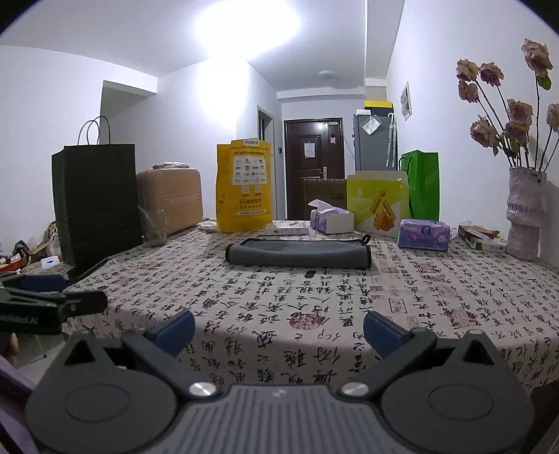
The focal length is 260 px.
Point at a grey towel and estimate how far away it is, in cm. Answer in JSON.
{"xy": [262, 253], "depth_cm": 51.5}
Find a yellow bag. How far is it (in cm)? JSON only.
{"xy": [243, 186], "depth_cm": 81.3}
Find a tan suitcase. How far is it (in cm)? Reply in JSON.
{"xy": [173, 191], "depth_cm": 83.2}
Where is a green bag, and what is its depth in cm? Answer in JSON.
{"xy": [420, 166], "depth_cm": 68.0}
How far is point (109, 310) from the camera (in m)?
0.344
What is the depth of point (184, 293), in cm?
39.5
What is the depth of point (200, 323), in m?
0.306
